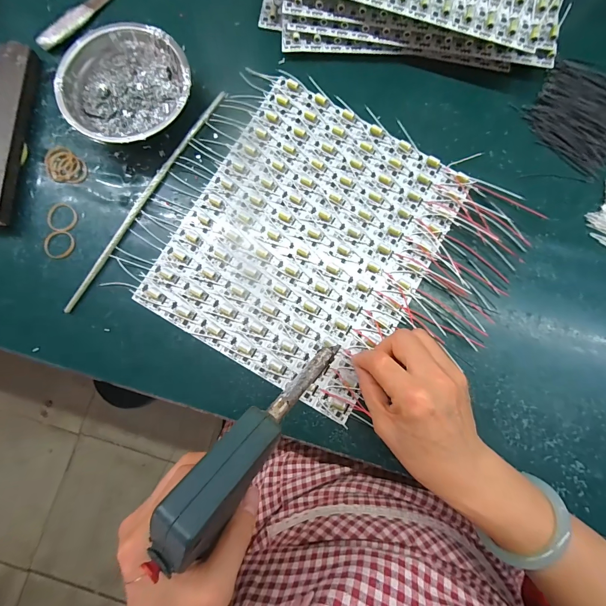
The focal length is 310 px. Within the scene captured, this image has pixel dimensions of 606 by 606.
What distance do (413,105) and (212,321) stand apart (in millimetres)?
323

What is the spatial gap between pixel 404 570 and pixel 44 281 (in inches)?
16.10

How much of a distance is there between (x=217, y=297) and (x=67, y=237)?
0.559ft

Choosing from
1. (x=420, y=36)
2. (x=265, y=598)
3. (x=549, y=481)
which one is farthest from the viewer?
(x=420, y=36)

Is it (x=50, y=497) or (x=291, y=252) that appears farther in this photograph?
(x=50, y=497)

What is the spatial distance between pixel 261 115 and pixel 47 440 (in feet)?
4.02

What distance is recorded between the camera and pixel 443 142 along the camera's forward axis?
0.34 m

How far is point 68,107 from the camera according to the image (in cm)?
30.2

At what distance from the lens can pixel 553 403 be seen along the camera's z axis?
307 millimetres

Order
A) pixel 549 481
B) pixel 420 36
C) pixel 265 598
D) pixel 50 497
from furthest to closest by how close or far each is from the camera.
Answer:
pixel 50 497 > pixel 420 36 > pixel 549 481 > pixel 265 598

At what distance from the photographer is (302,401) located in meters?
0.30

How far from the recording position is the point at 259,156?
332 mm

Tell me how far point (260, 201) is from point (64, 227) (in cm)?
20.5

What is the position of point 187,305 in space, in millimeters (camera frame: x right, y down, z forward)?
(-115, 3, 313)

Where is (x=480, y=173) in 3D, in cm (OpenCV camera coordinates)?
(19.1, -14.1, 33.7)

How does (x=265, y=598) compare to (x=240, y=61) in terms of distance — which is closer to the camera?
(x=265, y=598)

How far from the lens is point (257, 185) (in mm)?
329

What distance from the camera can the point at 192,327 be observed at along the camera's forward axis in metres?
0.31

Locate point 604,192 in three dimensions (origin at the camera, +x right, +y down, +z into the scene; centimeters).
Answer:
(32.5, -11.9, 33.6)

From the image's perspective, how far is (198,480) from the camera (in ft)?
0.56

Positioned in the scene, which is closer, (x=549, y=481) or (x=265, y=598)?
(x=265, y=598)

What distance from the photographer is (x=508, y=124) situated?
345 mm

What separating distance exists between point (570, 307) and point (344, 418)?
0.846ft
